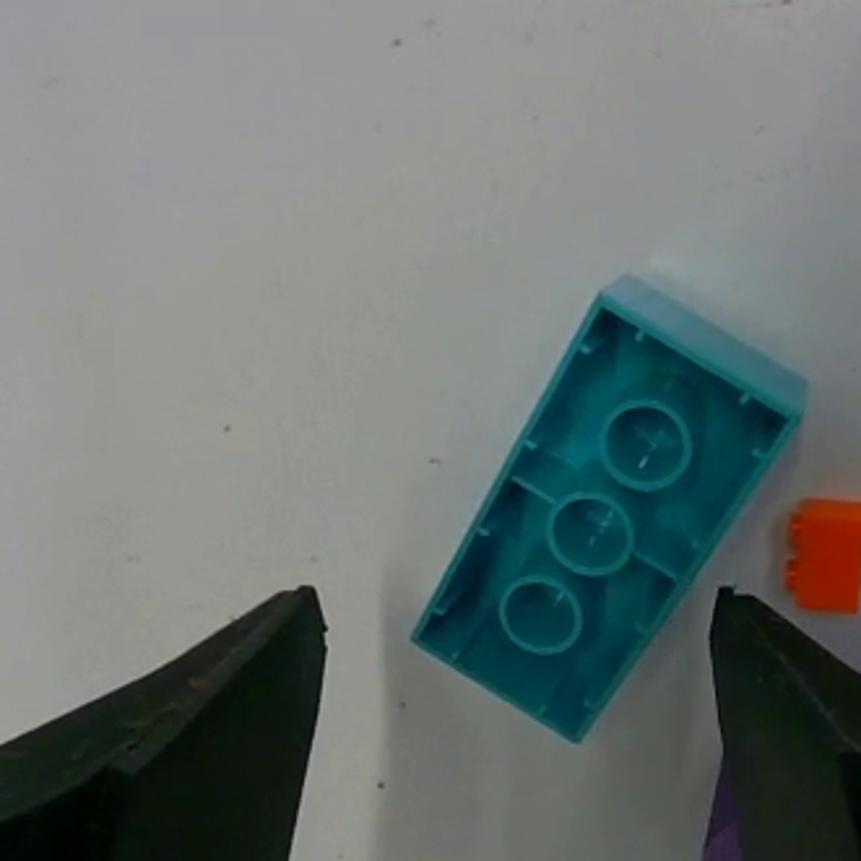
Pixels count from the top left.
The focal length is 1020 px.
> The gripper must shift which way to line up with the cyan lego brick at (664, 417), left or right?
right
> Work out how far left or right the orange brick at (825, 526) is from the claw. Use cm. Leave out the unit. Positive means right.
5
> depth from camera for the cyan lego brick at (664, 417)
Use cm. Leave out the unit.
14
